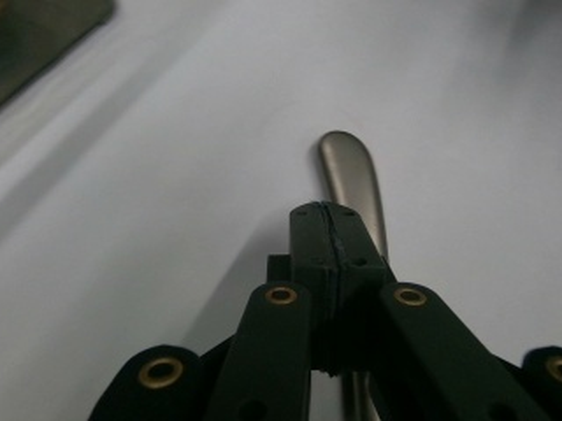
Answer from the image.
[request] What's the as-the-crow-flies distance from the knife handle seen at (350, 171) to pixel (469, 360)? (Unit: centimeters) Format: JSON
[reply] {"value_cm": 7.7}
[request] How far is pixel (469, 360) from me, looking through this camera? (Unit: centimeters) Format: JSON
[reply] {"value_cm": 5.4}
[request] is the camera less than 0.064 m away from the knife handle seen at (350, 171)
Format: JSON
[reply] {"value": false}
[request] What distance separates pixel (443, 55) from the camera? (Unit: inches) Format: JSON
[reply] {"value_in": 6.2}
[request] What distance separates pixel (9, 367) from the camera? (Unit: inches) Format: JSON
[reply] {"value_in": 3.7}
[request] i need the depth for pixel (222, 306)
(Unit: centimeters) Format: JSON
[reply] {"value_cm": 10.6}
